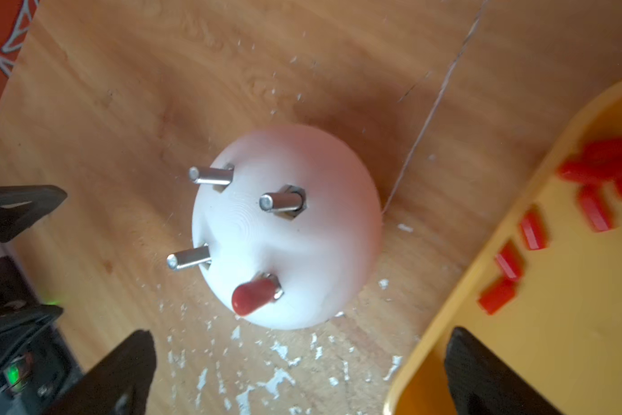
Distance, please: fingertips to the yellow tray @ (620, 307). The yellow tray sits 208 mm from the gripper's fingertips.
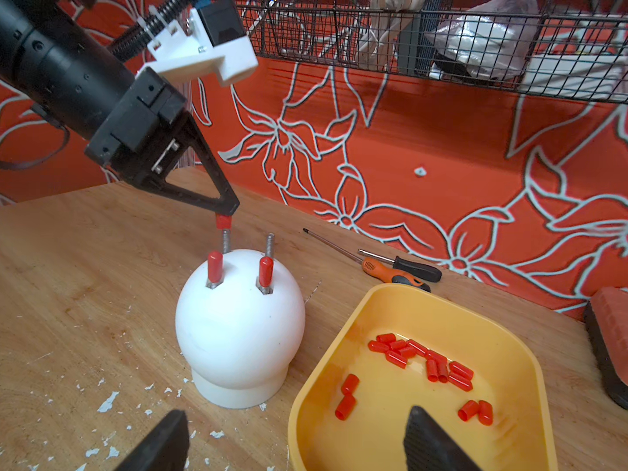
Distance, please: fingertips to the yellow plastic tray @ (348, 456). The yellow plastic tray sits 191 mm from the gripper's fingertips.
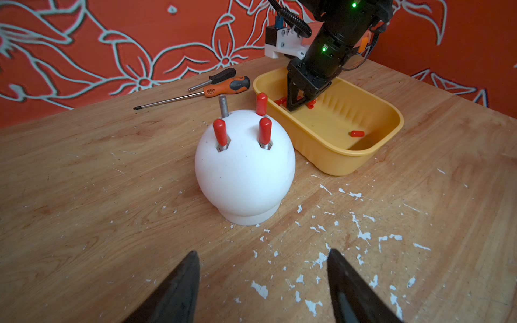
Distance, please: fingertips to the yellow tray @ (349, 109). The yellow tray sits 350 mm from the gripper's fingertips.
